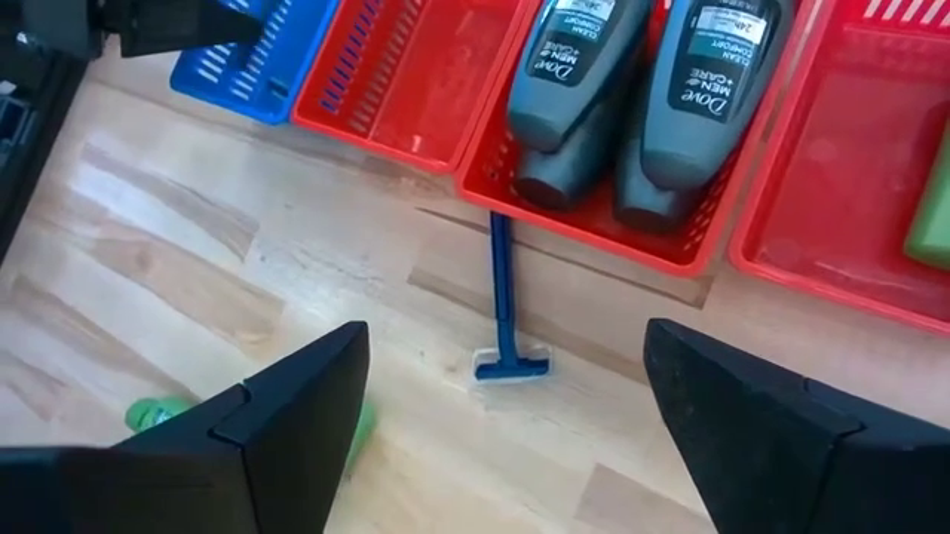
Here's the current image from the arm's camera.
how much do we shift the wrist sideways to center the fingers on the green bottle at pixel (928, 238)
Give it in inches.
right: 6.4
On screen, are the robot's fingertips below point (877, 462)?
no
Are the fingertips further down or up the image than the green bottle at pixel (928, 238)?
down
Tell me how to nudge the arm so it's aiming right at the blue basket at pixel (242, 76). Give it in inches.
left: 6.6 / up: 2.4
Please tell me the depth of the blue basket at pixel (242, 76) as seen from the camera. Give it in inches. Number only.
12.9
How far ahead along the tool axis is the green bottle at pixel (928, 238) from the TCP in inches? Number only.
3.2
